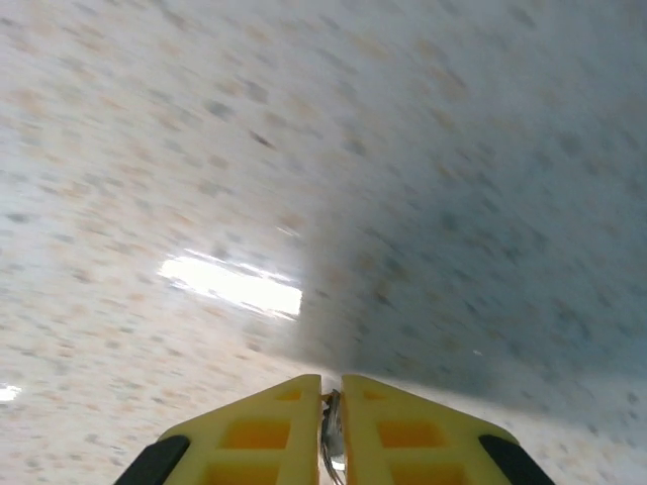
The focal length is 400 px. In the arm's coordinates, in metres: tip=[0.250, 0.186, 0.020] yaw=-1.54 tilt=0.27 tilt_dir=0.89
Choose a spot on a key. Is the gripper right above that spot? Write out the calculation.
Key: pixel (331, 445)
Spot straight below the gripper: (339, 367)
Error right in the picture ≈ -0.002 m
Error up in the picture ≈ -0.021 m
Picture right, in the arm's axes = (cos(yaw), sin(yaw)) = (cos(-1.54), sin(-1.54)) = (0.031, -1.000)
Picture up, in the arm's axes = (-sin(yaw), cos(yaw)) = (1.000, 0.031)
Move = error right × picture right + error up × picture up = -0.002 × (0.031, -1.000) + (-0.021) × (1.000, 0.031) = (-0.021, 0.001) m
Goal = tip + move = (0.250, 0.186) + (-0.021, 0.001) = (0.229, 0.187) m
Length of the move = √((-0.021)² + 0.001²) = 0.021 m
Lined up (within 0.02 m)? 0.021 ≥ 0.02, so no
